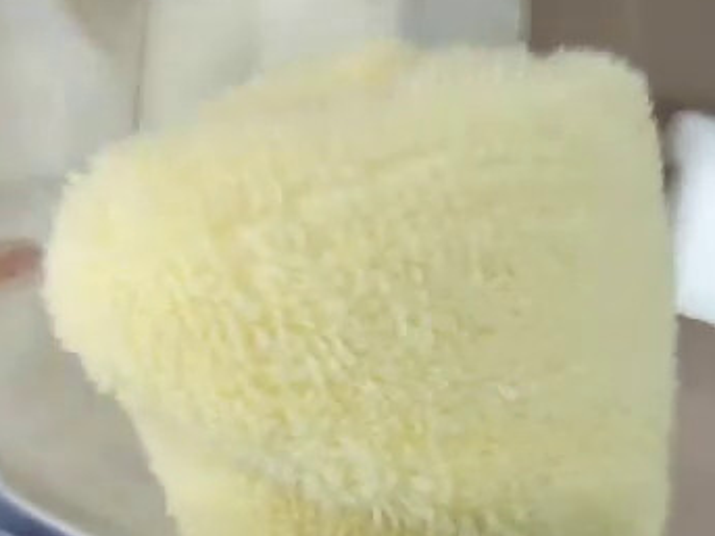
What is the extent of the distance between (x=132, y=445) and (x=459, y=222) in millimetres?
377

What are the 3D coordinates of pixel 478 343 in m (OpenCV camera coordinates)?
(0.012, 0.007, 0.072)

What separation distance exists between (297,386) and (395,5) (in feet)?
0.543

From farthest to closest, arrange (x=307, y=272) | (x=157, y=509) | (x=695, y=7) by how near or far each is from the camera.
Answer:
(x=157, y=509)
(x=695, y=7)
(x=307, y=272)

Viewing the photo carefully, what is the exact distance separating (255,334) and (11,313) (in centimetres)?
34.9

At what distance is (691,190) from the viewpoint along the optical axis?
0.250 metres

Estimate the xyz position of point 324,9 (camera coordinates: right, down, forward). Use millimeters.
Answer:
(-18, -127, 355)

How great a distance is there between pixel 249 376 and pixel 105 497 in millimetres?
333

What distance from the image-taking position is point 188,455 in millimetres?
77

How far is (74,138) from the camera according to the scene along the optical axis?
38.2 cm

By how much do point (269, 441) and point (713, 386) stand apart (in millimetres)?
311

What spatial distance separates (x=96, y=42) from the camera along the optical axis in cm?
37.3

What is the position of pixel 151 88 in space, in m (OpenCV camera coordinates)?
(-0.117, -0.103, 0.410)

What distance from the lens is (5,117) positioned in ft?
1.115

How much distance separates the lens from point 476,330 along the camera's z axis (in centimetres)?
7.1

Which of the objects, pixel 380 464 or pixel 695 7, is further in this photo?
pixel 695 7

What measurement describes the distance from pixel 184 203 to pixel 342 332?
2.0 centimetres

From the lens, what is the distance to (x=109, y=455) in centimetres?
39.2

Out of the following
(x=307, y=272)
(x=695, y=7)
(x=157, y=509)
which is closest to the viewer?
(x=307, y=272)

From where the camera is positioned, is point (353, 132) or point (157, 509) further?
point (157, 509)

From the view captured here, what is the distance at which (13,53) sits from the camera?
1.084 ft

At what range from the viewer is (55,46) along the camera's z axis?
0.352 m
